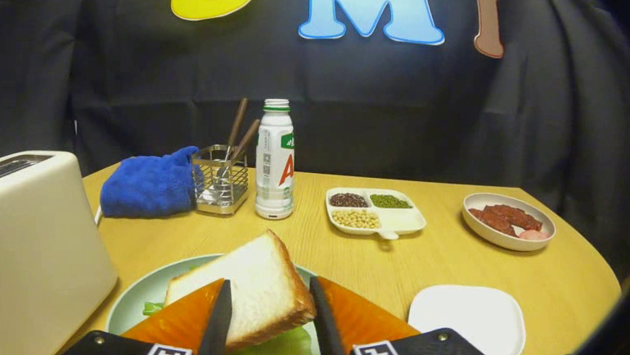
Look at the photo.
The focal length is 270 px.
Which lies at the greater depth: the spot at (x=162, y=70) or the light green plate at (x=132, y=303)? spot at (x=162, y=70)
Which one's nearer, the spot at (x=92, y=243) or the spot at (x=394, y=327)? spot at (x=394, y=327)
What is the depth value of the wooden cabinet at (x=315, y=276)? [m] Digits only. No wooden cabinet in view.
Please determine how far apart the spot at (x=397, y=161) and the white tray at (x=467, y=321) are. [m] Digits only. 0.509
Is the spot at (x=368, y=320) more in the foreground than the spot at (x=145, y=272)? Yep.
